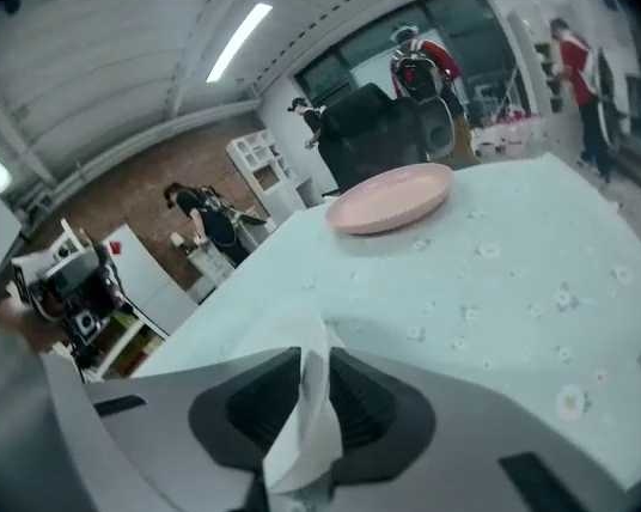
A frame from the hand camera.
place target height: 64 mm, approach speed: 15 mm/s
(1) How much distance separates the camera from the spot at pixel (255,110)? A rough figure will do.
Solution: 127 inches
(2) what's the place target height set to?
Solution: the place target height is 64 mm.
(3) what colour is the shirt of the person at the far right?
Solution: it's red.
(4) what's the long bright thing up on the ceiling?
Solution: a strip light
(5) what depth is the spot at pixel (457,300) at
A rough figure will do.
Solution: 5 inches
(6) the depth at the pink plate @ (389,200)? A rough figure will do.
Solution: 13 inches
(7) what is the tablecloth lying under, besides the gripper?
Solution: a round plate
